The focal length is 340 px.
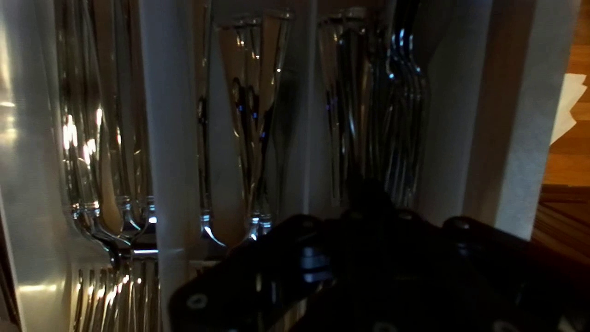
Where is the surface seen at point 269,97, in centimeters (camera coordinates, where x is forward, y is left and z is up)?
(18.1, 1.4, 3.8)

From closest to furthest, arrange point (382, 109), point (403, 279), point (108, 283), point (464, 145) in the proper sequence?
point (403, 279)
point (464, 145)
point (382, 109)
point (108, 283)

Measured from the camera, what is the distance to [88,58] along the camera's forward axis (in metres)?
0.174

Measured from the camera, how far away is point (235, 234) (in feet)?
0.656

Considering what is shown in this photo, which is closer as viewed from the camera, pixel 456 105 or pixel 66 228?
pixel 456 105

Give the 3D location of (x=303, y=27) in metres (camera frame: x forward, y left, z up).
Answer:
(0.173, -0.003, 0.072)

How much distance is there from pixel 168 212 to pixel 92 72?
82mm

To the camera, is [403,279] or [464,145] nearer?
[403,279]

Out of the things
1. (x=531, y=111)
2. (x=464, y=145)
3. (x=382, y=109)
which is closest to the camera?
(x=531, y=111)

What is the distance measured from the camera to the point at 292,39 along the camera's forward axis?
6.88 inches

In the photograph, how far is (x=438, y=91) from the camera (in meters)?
0.170

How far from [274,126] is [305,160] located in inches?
0.99

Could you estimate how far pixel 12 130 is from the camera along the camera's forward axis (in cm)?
16.8

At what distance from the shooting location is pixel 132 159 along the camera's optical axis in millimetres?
187

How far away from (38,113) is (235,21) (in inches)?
4.42

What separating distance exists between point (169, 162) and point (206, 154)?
23mm

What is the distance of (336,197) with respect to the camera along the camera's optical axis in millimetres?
190

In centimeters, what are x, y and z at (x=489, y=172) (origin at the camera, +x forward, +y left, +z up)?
(14.3, -8.2, -0.2)

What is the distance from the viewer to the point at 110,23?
171 millimetres

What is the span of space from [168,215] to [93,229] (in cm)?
5.4

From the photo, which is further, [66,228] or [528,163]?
[66,228]

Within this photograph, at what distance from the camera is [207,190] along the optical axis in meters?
0.194

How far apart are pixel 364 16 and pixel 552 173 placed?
1081 mm
